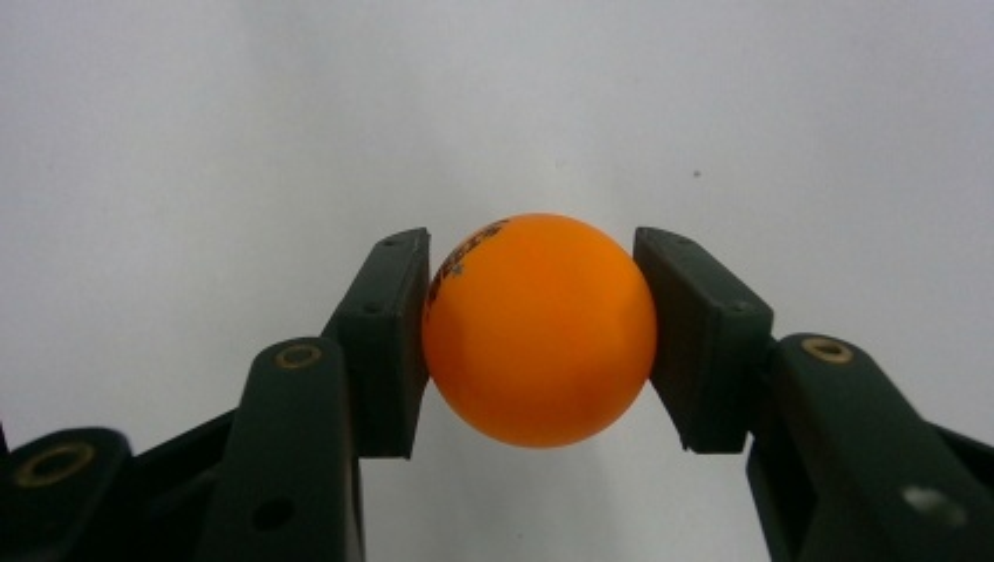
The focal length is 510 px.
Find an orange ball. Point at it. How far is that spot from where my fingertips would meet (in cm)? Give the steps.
Where the fingertips would meet: pixel (536, 310), depth ≈ 11.2 cm
Orange ball: pixel (540, 312), depth ≈ 8.7 cm
Forward = object depth - fingertip depth = 8.7 - 11.2 = -2.5 cm
Right of the fingertips ≈ -0.1 cm
Down from the fingertips ≈ -0.1 cm
Distance = √(forward² + right² + down²) = √((-2.5)² + (-0.1)² + (-0.1)²) = 2.5 cm
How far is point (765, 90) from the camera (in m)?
0.19
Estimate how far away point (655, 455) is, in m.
0.19
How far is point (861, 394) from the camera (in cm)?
6.3
